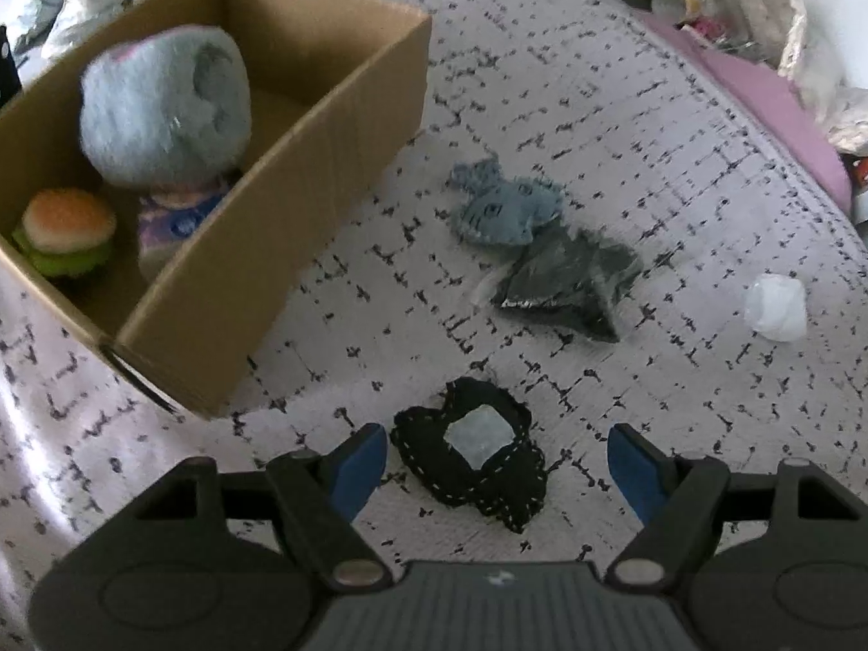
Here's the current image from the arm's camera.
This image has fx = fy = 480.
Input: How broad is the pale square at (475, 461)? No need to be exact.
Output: About 2 centimeters.
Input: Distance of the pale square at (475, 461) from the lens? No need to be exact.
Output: About 18 centimeters.
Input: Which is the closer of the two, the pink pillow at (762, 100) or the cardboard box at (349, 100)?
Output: The cardboard box.
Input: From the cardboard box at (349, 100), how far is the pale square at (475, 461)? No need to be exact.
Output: About 15 centimeters.
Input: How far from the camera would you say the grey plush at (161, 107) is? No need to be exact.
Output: About 14 centimeters.
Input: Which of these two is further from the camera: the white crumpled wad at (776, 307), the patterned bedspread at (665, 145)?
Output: The patterned bedspread.
